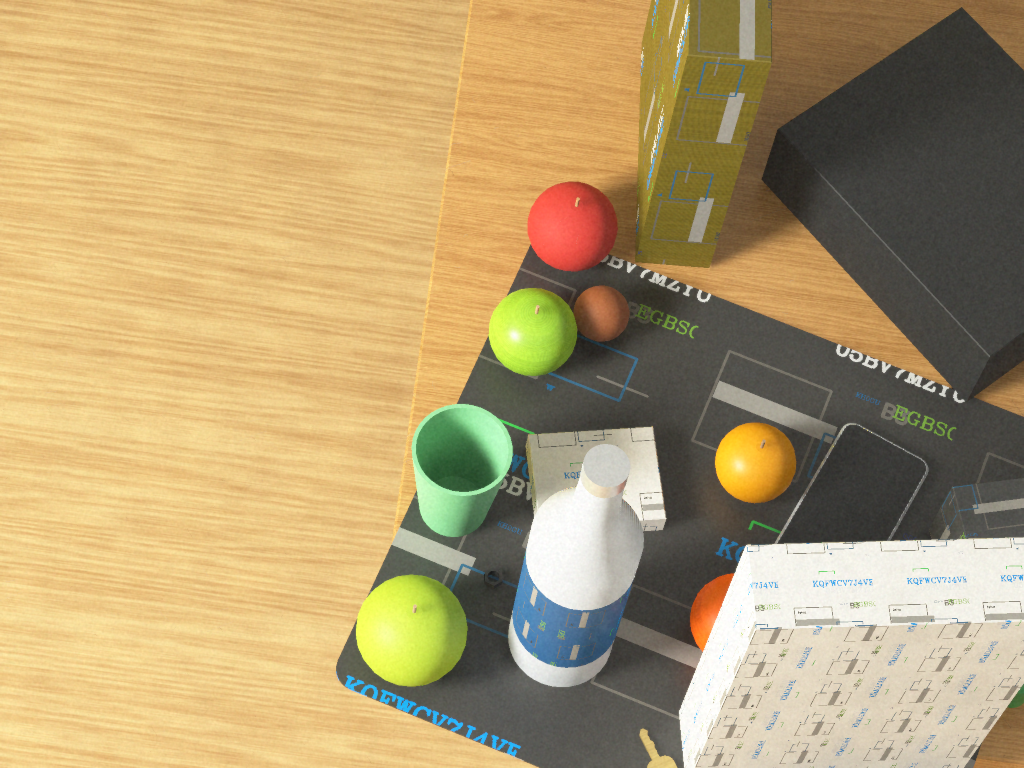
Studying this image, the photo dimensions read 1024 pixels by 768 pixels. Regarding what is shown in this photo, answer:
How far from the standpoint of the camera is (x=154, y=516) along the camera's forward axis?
114.48 inches

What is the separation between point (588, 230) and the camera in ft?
6.924

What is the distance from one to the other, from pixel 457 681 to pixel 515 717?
0.162 feet

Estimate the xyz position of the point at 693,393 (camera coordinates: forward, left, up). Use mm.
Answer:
(2123, -138, -7)

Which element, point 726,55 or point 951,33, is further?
point 951,33

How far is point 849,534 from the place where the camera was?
2072mm

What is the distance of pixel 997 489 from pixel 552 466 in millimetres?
325

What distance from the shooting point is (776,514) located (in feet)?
6.835

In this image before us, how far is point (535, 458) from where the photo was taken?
2063 millimetres

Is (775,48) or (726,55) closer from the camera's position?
(726,55)

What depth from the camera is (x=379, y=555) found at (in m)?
2.909

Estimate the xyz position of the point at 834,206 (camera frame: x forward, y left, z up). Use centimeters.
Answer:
(213.7, -24.7, 13.6)

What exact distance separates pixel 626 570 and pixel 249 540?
43.95 inches

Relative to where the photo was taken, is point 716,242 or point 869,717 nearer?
point 869,717

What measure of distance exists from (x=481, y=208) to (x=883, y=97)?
0.324m

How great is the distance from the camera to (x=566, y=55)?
225.1 cm

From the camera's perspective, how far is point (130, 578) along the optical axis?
287.5cm
